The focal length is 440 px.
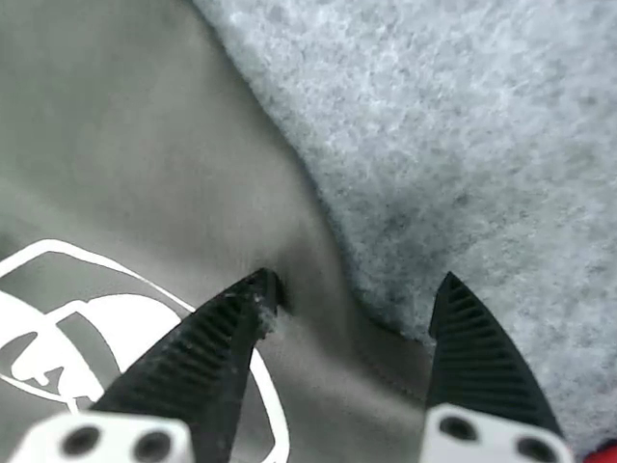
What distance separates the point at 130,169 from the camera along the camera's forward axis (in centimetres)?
11.0

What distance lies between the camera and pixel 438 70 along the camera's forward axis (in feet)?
0.305

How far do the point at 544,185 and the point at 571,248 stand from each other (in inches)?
0.87

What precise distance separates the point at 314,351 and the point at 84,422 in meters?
0.072

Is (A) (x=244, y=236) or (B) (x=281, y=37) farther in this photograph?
(A) (x=244, y=236)

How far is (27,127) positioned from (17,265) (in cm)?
4.7

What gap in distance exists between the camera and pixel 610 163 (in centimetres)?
10.2

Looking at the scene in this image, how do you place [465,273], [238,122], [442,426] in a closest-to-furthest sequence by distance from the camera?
[442,426] < [238,122] < [465,273]

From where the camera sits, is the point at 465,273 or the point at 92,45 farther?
the point at 465,273

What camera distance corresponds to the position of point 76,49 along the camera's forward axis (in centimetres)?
9.4

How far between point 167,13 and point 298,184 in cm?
4.6

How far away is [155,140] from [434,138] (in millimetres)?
66

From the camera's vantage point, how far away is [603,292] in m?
0.124

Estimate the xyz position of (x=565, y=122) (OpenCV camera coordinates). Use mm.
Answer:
(58, -23, 97)

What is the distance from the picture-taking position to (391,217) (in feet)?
0.375

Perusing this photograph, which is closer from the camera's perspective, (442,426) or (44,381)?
(442,426)

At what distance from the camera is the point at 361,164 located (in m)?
0.106

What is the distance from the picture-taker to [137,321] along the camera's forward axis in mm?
138

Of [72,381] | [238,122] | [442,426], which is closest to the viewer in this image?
[442,426]

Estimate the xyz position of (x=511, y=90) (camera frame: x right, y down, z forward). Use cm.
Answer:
(4.5, -2.9, 9.4)

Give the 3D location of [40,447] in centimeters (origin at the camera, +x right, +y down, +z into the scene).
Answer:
(-4.3, 3.6, 7.1)

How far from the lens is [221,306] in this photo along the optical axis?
0.368 feet

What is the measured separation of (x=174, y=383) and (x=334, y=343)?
0.184 feet
